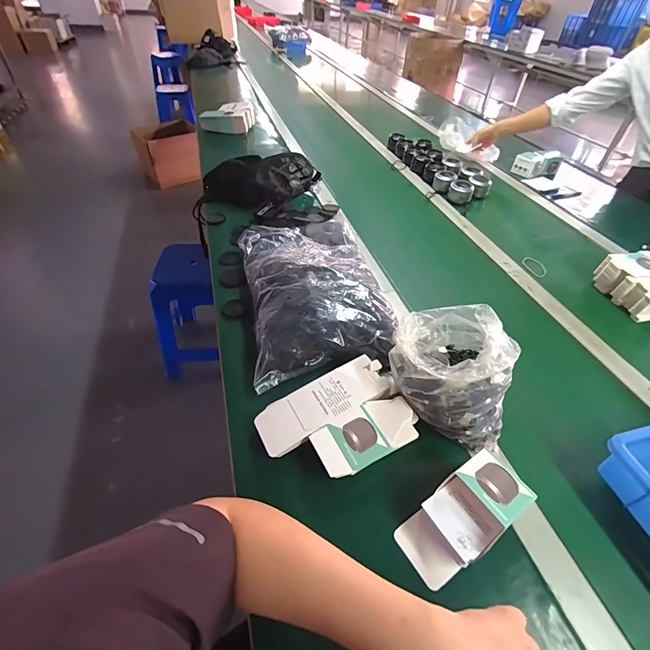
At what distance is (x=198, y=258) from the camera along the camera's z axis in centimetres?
141.9

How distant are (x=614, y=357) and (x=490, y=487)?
46.7cm

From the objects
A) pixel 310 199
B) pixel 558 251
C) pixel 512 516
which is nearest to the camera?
pixel 512 516

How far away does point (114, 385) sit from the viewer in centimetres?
145.3

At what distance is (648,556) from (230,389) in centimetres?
63.3

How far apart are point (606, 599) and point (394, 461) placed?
285mm

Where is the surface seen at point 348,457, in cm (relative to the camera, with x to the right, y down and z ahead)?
(3.2, 17.9, 48.9)

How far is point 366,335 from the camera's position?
0.636 meters

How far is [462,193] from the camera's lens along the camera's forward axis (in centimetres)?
114.1

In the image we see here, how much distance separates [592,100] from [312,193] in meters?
0.995

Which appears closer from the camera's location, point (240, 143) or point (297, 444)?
point (297, 444)

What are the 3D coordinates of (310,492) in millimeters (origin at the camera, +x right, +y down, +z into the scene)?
(-19, 228, 497)

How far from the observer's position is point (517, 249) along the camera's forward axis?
1559 mm

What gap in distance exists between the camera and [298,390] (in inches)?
22.61

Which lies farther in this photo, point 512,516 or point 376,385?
point 376,385

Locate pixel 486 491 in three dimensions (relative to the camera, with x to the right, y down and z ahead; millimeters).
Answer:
(194, 200, 436)

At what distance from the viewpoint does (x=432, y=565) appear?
446 mm

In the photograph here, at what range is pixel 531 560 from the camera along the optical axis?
0.448 m

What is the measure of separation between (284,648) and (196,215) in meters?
1.101

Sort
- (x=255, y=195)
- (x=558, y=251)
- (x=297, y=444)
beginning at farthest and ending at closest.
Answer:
(x=558, y=251) > (x=255, y=195) > (x=297, y=444)

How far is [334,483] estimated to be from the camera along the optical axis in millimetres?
506

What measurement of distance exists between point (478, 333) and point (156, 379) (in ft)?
4.448

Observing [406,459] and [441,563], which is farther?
[406,459]
